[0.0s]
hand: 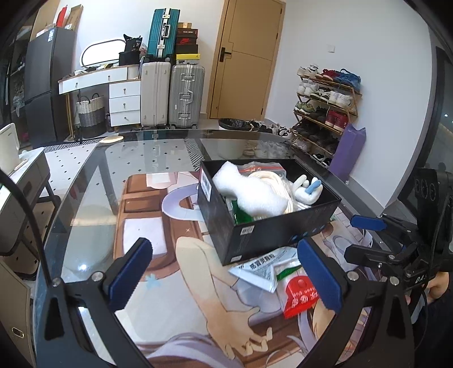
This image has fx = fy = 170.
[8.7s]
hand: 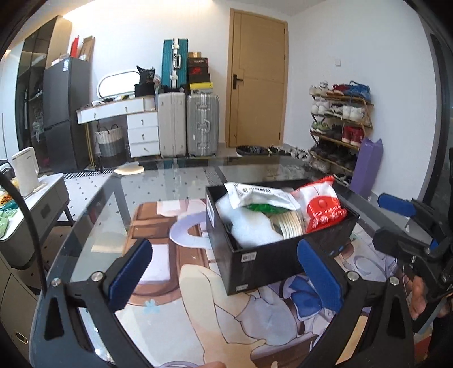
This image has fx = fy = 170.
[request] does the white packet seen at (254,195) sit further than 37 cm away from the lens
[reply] no
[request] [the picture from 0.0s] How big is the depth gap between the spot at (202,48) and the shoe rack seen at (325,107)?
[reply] 24.2 cm farther.
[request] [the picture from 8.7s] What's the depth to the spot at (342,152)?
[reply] Estimated at 141.6 cm.
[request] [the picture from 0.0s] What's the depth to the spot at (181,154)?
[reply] 40.7 cm from the camera.
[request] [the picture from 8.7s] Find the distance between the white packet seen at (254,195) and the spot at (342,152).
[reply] roughly 171.1 cm
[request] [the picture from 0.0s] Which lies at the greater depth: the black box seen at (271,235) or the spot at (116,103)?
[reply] That's the spot at (116,103).
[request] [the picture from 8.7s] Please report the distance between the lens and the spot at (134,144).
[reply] Its depth is about 166.9 cm.
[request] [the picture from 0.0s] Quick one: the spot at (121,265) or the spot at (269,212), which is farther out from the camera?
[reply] I'd go with the spot at (269,212).
